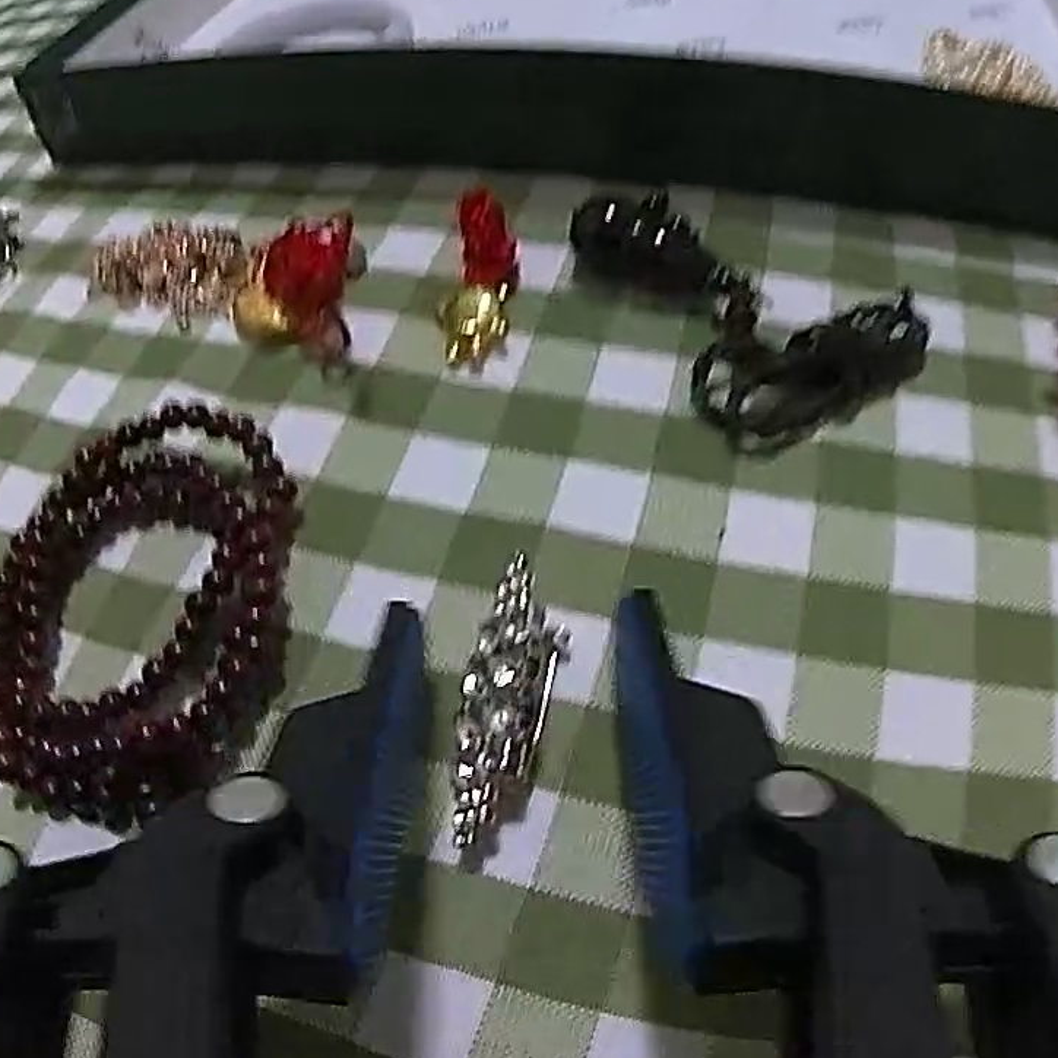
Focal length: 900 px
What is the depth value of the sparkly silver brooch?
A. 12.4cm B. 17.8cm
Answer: A.
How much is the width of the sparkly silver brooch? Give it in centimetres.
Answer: 1.3cm
